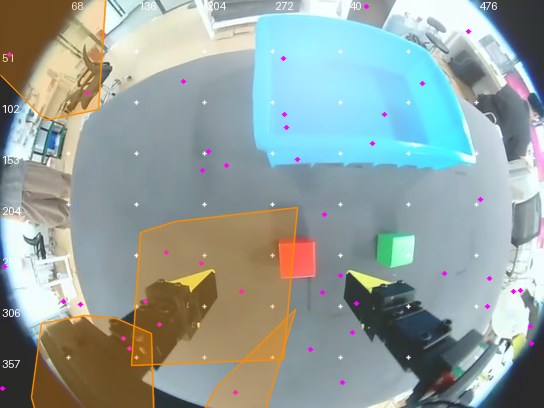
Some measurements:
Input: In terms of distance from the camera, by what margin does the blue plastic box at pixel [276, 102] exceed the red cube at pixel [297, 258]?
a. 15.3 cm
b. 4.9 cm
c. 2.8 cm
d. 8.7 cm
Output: c.
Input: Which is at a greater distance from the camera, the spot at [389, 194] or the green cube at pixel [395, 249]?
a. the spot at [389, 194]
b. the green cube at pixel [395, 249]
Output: a.
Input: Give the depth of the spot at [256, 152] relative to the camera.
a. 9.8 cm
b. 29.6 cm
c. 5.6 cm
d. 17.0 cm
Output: d.
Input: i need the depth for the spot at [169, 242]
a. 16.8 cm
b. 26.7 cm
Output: a.
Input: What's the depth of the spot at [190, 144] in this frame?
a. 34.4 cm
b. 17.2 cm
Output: b.
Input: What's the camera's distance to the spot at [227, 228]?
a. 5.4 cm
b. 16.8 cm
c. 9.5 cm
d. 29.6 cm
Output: b.
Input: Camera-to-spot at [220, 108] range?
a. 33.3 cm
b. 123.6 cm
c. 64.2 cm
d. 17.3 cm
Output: d.
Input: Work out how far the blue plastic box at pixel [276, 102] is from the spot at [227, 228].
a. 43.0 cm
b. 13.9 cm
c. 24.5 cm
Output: b.
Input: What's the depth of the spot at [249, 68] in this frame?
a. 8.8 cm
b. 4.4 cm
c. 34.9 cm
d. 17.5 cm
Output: d.
